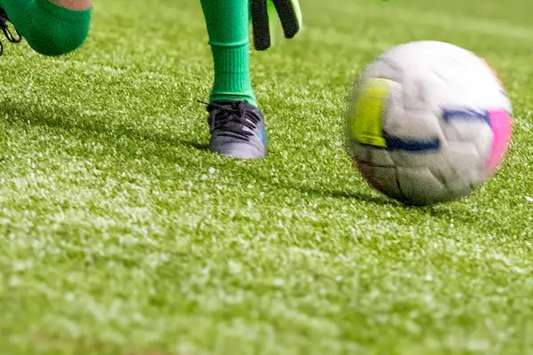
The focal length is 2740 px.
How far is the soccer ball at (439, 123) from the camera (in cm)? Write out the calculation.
Edge pixels: (345, 123), (512, 123)
True span ≈ 23.3 cm
Span in pixels = 512 − 345 = 167 px
Depth = focal length × true span ÷ span in pixels = 2740 × 23.3 ÷ 167 = 382.3 cm
